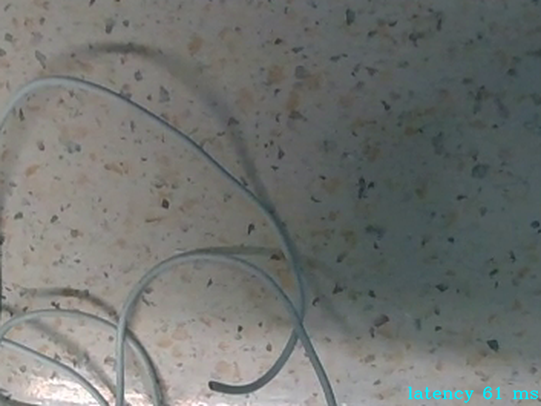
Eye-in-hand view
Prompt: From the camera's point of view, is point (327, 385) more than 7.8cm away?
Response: Yes.

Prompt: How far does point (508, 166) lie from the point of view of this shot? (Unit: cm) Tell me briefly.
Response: Point (508, 166) appears at a camera distance of 13.2cm.

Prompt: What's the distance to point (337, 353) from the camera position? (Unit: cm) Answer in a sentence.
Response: Seen from the camera, point (337, 353) lies at a depth of 14.1cm.

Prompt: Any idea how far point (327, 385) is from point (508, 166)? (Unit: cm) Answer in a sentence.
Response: The direct distance between point (327, 385) and point (508, 166) works out to 6.5cm.

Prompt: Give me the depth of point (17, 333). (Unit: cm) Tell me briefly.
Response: In this image, the depth of point (17, 333) is roughly 15.6cm.

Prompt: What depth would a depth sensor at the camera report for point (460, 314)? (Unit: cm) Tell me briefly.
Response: The camera's distance to point (460, 314) comes out to 13.6cm.

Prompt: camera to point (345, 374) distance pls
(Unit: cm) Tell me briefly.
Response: The camera sees point (345, 374) at a depth of 14.1cm.

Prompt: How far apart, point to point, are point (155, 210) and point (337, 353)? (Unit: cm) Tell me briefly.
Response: Measured point to point, point (155, 210) and point (337, 353) are 5.6cm apart.

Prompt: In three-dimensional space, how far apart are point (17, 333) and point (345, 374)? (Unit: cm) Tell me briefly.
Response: The estimated distance from point (345, 374) to point (17, 333) is 8.7cm.

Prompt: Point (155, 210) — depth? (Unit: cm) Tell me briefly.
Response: Point (155, 210) appears at a camera distance of 14.7cm.

